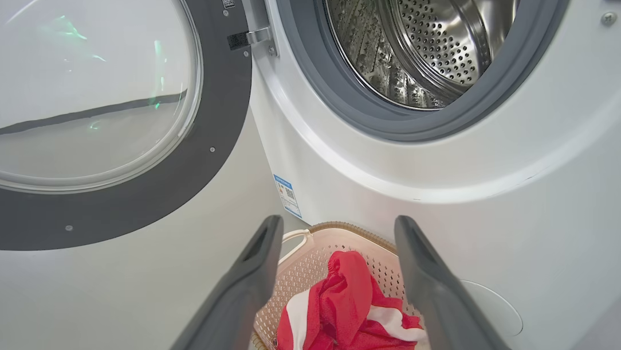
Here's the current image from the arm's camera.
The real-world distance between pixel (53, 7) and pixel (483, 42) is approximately 68 centimeters.
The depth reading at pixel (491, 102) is 25 centimeters.
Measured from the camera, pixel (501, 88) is 24 centimeters away.
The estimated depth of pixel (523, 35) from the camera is 21 centimeters.
